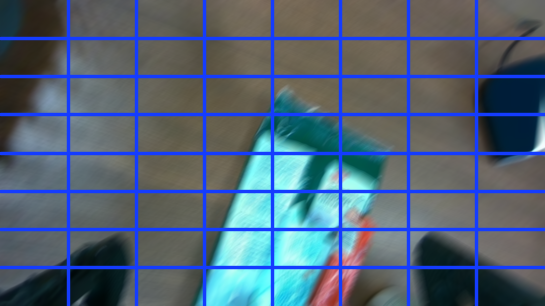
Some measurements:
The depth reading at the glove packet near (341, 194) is 0.266 m.
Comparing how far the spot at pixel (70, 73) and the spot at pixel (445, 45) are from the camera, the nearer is the spot at pixel (70, 73).
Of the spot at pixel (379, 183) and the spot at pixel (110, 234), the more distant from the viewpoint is the spot at pixel (379, 183).
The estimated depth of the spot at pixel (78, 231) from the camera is 0.207 m.
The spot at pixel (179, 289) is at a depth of 0.224 m.
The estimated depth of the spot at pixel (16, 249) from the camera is 0.194 m.
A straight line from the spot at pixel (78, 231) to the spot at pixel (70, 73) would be 0.124 m long.
